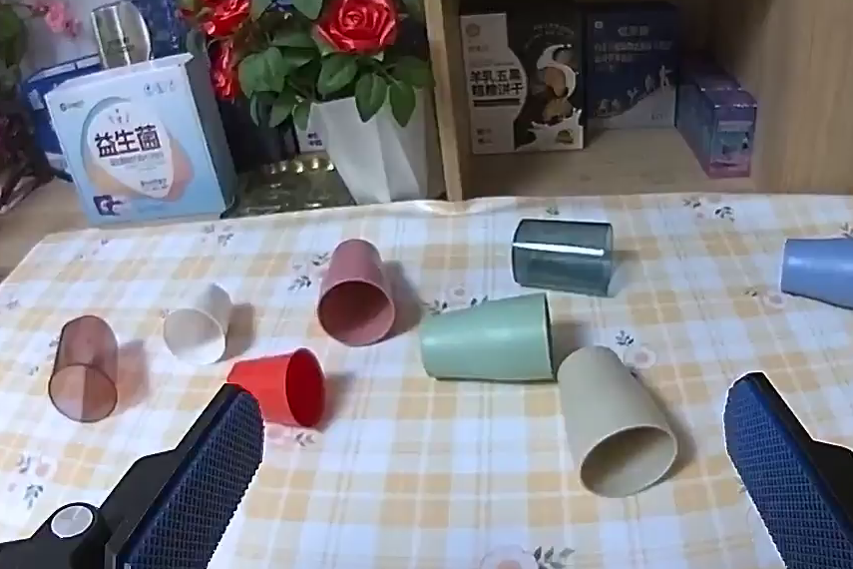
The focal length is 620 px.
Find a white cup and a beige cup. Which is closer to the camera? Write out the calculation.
White cup: pixel (196, 327), depth ≈ 54.6 cm
Beige cup: pixel (634, 462), depth ≈ 42.2 cm
Comparison: 42.2 < 54.6
Closer to the camera: beige cup
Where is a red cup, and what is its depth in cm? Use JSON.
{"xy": [289, 385], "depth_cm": 46.9}
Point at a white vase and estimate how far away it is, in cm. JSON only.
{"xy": [384, 161], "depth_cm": 74.4}
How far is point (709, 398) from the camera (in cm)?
48.0
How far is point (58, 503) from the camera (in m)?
0.399
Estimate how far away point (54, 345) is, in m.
0.582
